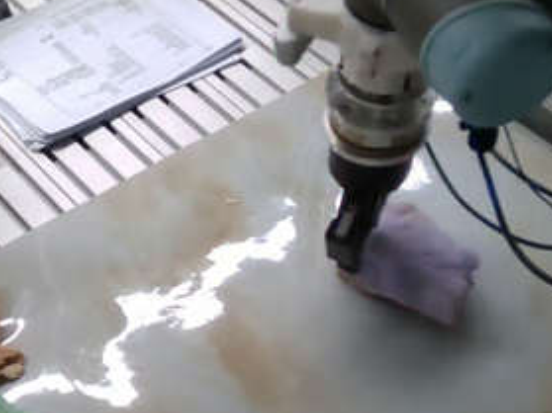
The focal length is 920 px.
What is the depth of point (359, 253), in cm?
89.9
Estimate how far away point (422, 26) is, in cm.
56.3
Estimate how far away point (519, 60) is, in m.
0.531
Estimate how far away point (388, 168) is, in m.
0.766
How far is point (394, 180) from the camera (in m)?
0.781
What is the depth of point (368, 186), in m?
0.782
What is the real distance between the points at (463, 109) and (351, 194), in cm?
24.5
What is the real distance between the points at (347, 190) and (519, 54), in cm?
28.1
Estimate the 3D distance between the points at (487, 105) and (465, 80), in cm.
2.5
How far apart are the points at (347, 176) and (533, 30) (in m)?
0.272
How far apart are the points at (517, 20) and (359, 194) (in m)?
0.278
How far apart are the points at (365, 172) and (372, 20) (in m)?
0.154
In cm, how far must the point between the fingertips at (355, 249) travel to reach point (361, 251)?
1.3
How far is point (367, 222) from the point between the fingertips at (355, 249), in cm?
6.9
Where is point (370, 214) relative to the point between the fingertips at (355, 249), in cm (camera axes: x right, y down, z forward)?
0.6, -2.6, -8.0
